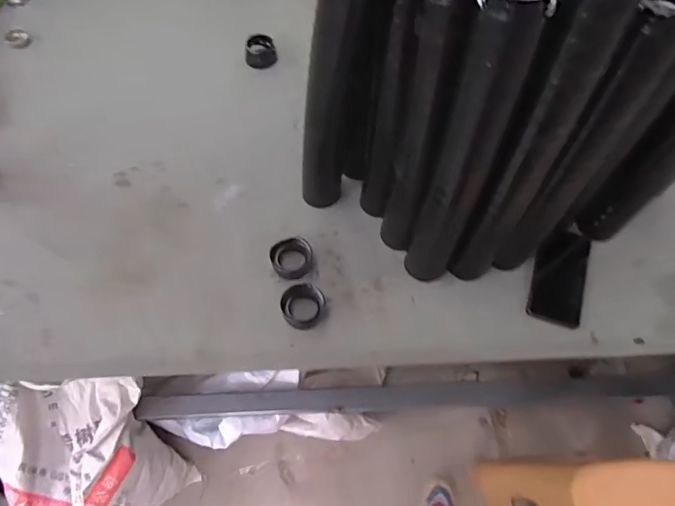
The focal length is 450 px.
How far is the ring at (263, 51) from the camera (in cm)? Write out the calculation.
Endpoints: (260, 33), (260, 70)
Real span ≈ 7.1 cm
Span in the image = 70 - 33 = 37 px
Distance = focal length · real span / span in the image = 450 · 7.1 / 37 = 86.4 cm
